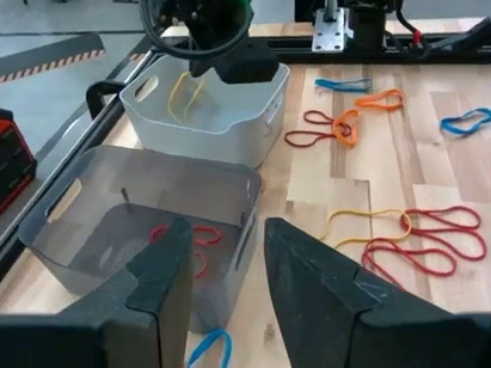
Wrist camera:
Question: If the end effector travels 150 mm straight along where it's pointed, does it stop short of the white rectangular plastic basket at pixel <237, 126>?
Answer: Yes.

Question: Is the white rectangular plastic basket at pixel <237, 126> left or right of the robot hand?
Answer: Right.

